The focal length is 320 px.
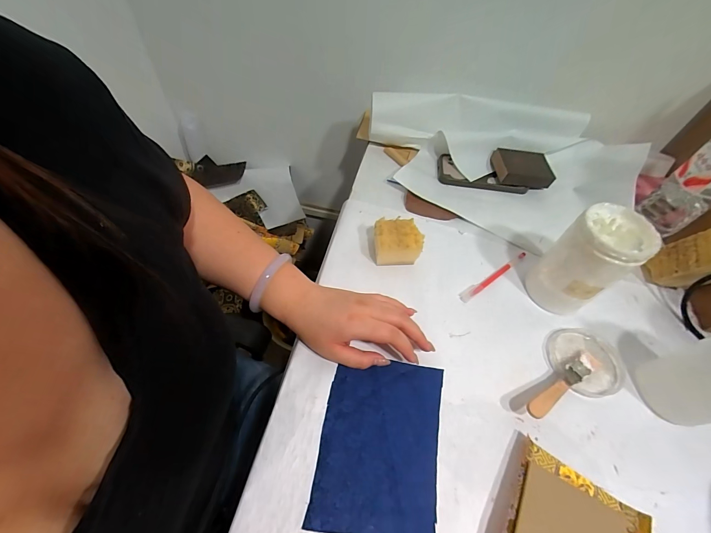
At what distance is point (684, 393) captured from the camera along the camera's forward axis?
1.172 feet

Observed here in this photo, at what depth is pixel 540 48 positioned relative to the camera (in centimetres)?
45.7

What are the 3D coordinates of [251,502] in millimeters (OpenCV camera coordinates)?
(-101, 229, 313)

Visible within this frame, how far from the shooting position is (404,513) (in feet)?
1.04

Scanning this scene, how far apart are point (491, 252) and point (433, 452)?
0.30 m

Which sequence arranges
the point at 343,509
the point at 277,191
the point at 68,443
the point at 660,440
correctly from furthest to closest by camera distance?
the point at 277,191 > the point at 660,440 > the point at 343,509 > the point at 68,443

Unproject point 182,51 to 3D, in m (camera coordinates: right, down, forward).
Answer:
(-0.338, -0.422, 0.632)

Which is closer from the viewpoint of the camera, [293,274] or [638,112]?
[293,274]

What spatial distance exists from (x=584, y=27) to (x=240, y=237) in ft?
1.77

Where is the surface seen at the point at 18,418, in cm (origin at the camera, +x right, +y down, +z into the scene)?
(-16.0, 7.2, 15.3)

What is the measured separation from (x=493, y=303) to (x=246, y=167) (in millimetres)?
726

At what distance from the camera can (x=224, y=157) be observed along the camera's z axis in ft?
2.83

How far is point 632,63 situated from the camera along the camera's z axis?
1.694ft

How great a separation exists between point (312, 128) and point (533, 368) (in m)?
0.69

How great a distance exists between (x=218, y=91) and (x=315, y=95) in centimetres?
21.5

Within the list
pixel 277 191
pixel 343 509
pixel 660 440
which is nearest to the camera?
pixel 343 509

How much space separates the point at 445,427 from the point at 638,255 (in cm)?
28.3

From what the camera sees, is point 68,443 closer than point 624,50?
Yes

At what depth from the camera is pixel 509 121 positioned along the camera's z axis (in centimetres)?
57.9

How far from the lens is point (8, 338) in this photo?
0.15 meters

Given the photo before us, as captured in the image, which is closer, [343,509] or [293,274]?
[343,509]

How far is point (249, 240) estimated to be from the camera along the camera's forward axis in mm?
403

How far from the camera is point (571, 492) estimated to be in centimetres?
33.4
